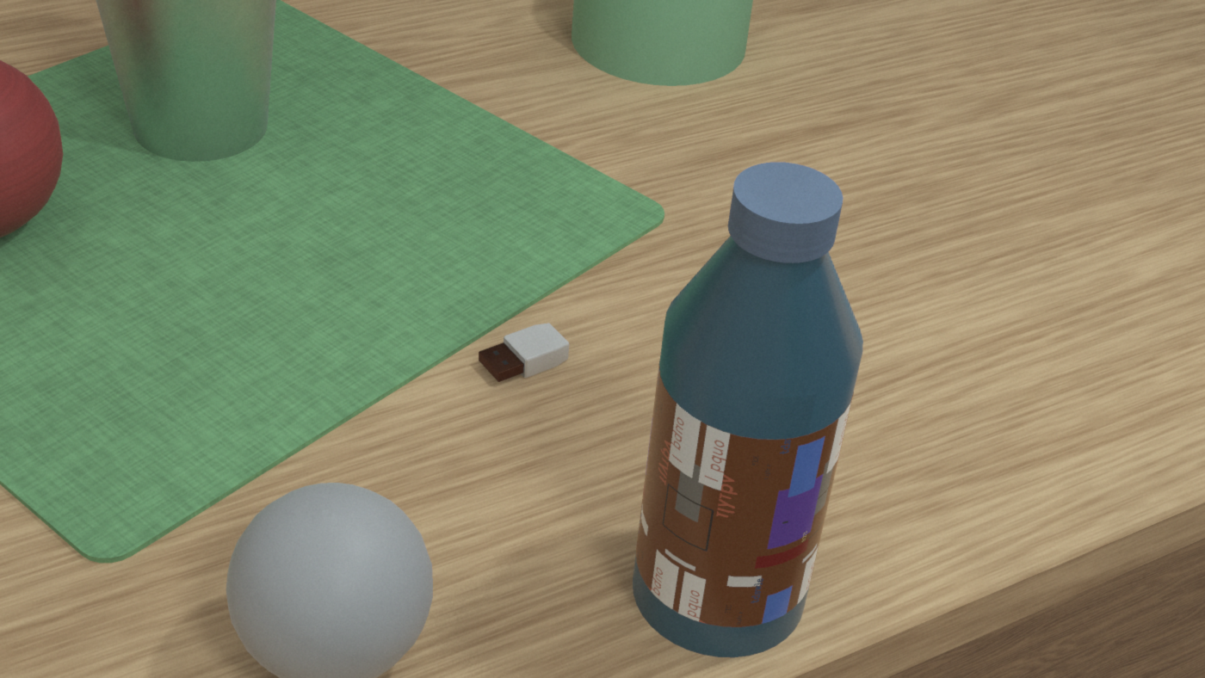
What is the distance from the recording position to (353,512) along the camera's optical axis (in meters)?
0.462

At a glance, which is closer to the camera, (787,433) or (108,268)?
(787,433)

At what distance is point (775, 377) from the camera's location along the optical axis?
0.437 m

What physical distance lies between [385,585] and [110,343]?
0.205m

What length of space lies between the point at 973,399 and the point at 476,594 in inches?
8.64

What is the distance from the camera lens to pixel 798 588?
1.644 ft

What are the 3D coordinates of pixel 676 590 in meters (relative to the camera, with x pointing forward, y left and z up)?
(0.496, -0.023, -0.079)

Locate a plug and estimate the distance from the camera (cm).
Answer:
(526, 353), 60.4 cm

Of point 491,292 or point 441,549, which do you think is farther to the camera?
point 491,292

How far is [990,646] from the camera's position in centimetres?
164.5

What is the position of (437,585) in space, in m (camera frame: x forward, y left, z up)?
(0.523, 0.055, -0.082)

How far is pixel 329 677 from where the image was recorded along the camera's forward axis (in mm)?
460

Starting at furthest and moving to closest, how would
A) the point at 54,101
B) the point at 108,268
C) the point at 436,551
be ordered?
1. the point at 54,101
2. the point at 108,268
3. the point at 436,551

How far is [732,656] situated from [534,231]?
23.9 cm

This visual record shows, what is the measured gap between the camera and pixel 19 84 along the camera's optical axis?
2.039 ft

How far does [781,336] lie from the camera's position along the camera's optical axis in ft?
1.425

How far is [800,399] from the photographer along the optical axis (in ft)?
1.443

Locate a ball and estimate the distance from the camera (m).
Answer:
(330, 583), 0.449 m

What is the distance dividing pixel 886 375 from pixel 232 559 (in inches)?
10.92
